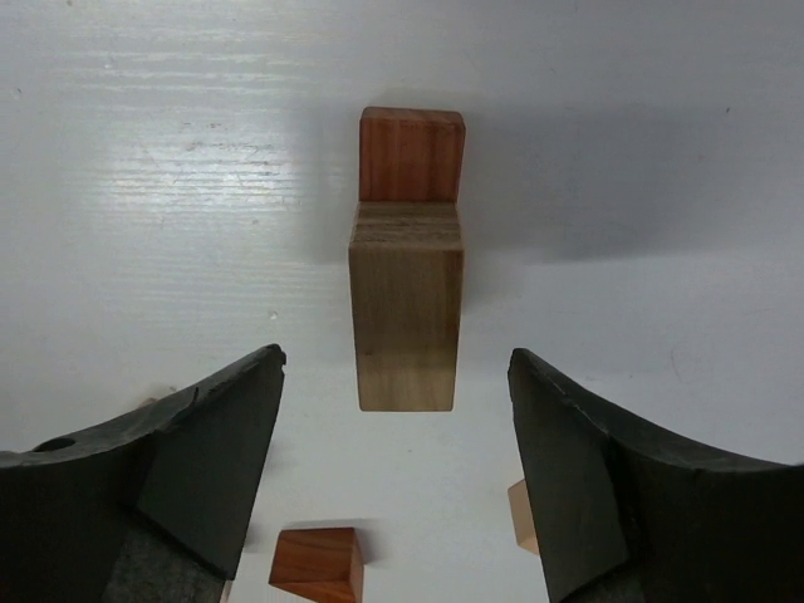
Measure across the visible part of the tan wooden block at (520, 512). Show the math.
Actual size ≈ 3.0 cm
Opposite edges: (515, 484), (528, 549)
Size in the image = sqrt((528 - 515)^2 + (549 - 484)^2) = 66 px
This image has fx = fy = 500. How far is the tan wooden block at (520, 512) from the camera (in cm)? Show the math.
Depth = focal length * actual size / size in the image = 500 * 3.0 / 66 = 22.7 cm
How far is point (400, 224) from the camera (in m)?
0.135
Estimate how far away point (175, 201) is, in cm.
16.3
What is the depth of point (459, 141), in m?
0.139
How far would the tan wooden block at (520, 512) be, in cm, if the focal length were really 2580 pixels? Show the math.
Depth = focal length * actual size / size in the image = 2580 * 3.0 / 66 = 117.3 cm
